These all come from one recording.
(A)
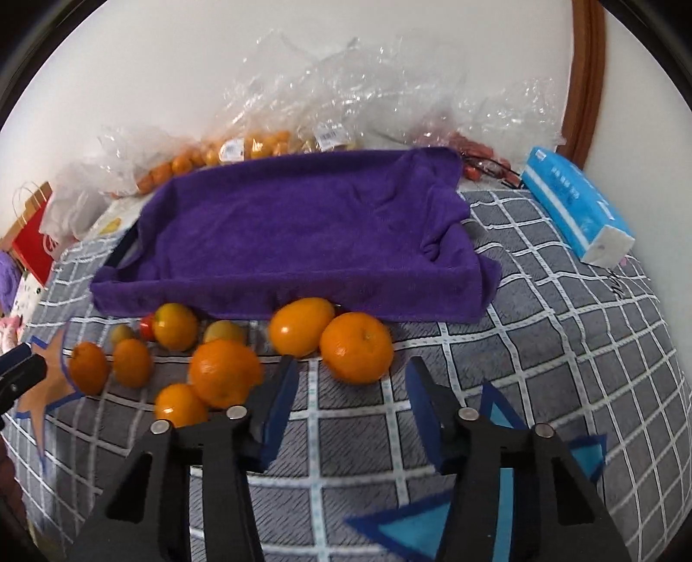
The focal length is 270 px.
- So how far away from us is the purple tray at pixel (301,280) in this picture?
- 15.4 cm.
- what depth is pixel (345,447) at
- 12.1 cm.
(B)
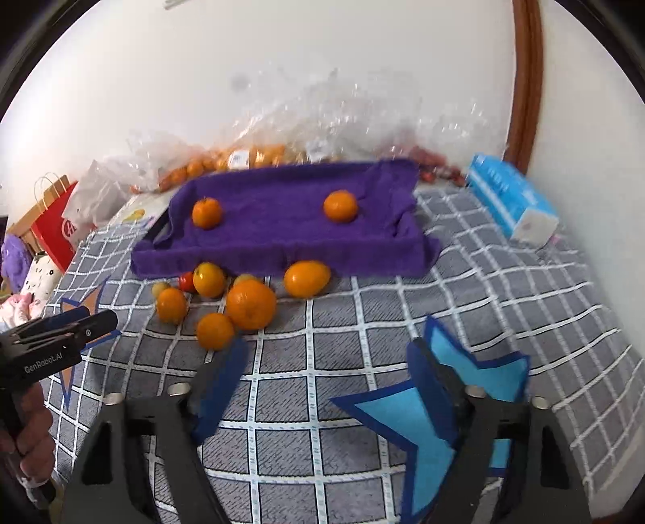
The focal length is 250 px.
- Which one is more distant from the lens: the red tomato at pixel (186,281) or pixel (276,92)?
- Pixel (276,92).
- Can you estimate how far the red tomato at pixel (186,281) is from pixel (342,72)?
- 48.9 cm.
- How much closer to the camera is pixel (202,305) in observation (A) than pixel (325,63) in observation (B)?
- 21.4 cm.
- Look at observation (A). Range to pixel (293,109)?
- 33.3 cm.
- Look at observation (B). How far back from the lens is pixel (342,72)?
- 38.9 cm.
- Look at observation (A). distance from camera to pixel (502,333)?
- 15.8 cm.
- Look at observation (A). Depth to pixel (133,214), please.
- 30.5 cm.
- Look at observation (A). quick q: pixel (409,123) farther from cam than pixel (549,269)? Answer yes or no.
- Yes.
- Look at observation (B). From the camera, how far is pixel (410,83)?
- 39.3 cm.
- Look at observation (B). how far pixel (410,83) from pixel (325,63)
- 18.6 cm.
